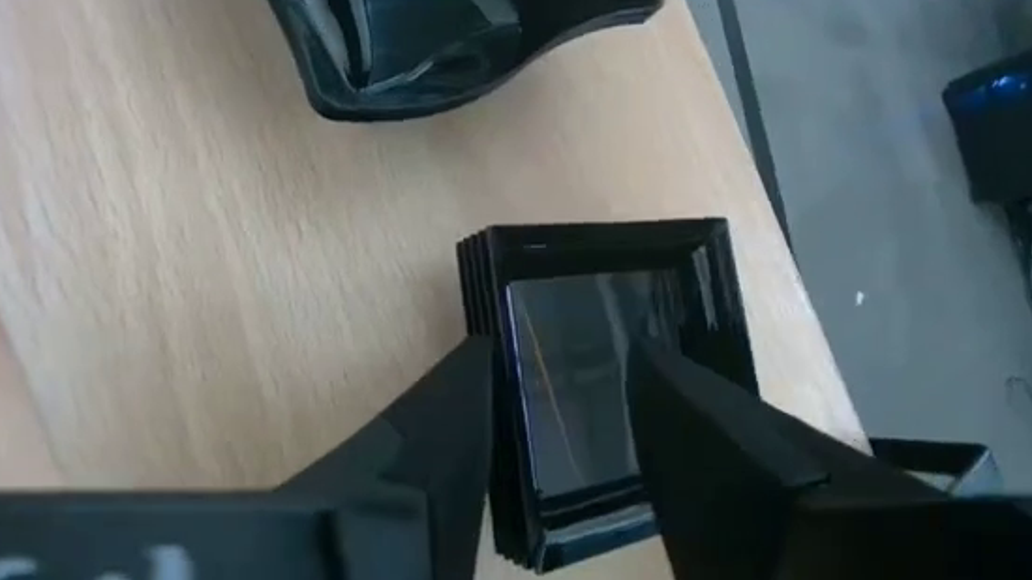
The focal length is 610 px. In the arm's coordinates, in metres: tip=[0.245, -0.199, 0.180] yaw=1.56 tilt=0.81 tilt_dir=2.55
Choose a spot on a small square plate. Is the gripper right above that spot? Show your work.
Small square plate: pixel (607, 372)
Spot straight below the gripper: (536, 373)
Offset right in the image ~ 0.017 m
Offset up in the image ~ 0.001 m
Image right, in the arm's axes = (cos(yaw), sin(yaw)) = (cos(1.56), sin(1.56)) = (0.011, 1.000)
Image up, in the arm's axes = (-sin(yaw), cos(yaw)) = (-1.000, 0.011)
Move = offset right * image right + offset up * image up = 0.017 * (0.011, 1.000) + 0.001 * (-1.000, 0.011) = (-0.001, 0.017) m
Target = tip + move = (0.245, -0.199) + (-0.001, 0.017) = (0.244, -0.182) m
Length of the move = sqrt((-0.001)**2 + 0.017**2) = 0.017 m
Lined up (within 0.02 m)? 0.017 < 0.02, so yes
